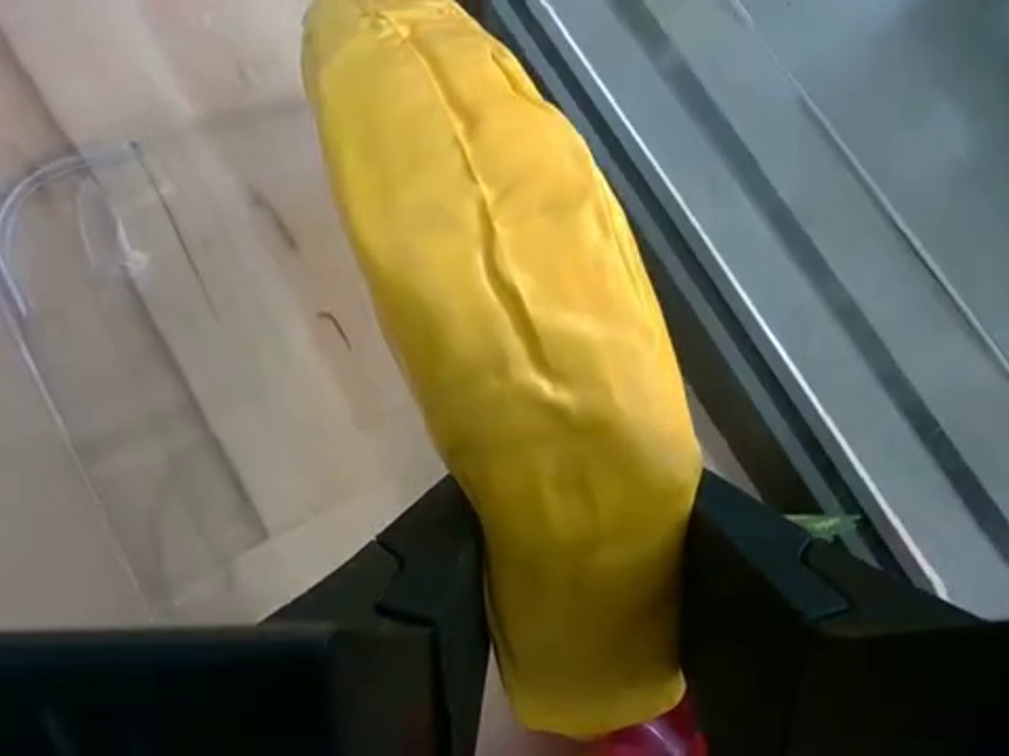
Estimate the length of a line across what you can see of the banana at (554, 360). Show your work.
Actual span ≈ 3.2 cm
Opposite edges: (421, 407), (665, 323)
Apparent span = sqrt((665 - 421)^2 + (407 - 323)^2) = 258 px
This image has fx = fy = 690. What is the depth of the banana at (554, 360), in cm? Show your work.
Depth = focal length * actual span / apparent span = 690 * 3.2 / 258 = 8.6 cm
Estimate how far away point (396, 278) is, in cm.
8.5
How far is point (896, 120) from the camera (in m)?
1.790
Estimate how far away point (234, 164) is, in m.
0.189
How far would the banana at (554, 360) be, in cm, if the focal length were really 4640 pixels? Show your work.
Depth = focal length * actual span / apparent span = 4640 * 3.2 / 258 = 57.6 cm
